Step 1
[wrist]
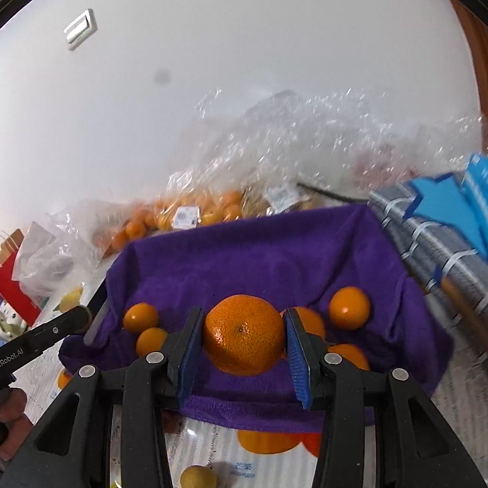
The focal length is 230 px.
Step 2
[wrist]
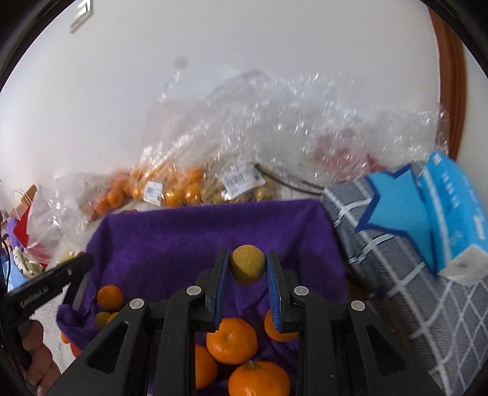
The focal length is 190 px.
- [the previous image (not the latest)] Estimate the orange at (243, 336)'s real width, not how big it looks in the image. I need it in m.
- 0.038 m
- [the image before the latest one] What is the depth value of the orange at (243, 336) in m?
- 0.096 m
